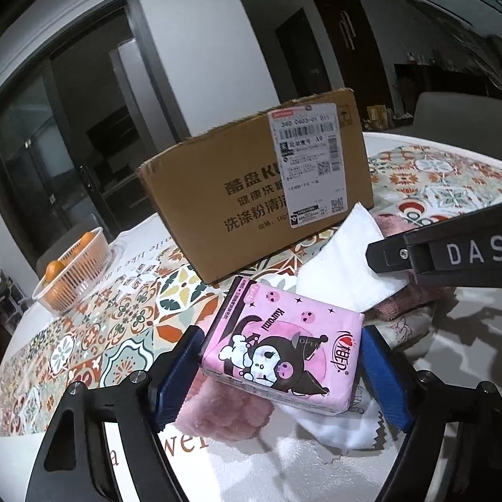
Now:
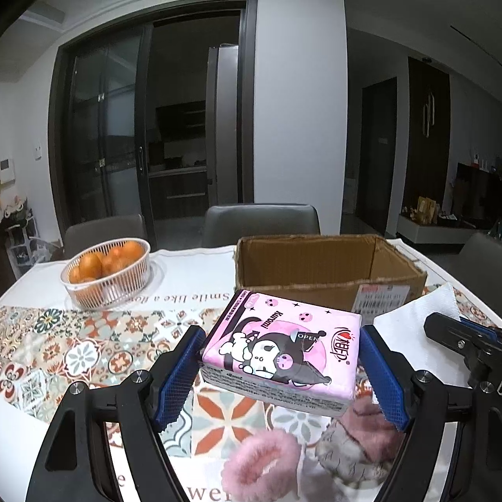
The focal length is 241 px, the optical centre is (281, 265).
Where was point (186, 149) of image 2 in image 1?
[128, 156]
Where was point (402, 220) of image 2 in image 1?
hidden
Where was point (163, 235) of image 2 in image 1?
hidden
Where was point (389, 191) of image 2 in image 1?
hidden
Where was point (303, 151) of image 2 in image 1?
[232, 100]
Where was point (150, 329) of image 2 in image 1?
[114, 294]
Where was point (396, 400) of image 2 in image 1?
on the gripper
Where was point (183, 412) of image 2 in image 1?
[144, 351]
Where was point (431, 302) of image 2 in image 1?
moved
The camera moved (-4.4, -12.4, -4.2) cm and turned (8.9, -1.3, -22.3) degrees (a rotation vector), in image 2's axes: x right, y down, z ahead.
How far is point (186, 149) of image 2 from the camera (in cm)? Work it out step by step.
In image 1: (128, 156)
Lens distortion: too large to triangulate
Depth by eye ≈ 303.8 cm
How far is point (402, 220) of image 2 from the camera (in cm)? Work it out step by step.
In image 1: hidden, so can't triangulate
Depth by eye ≈ 237.6 cm
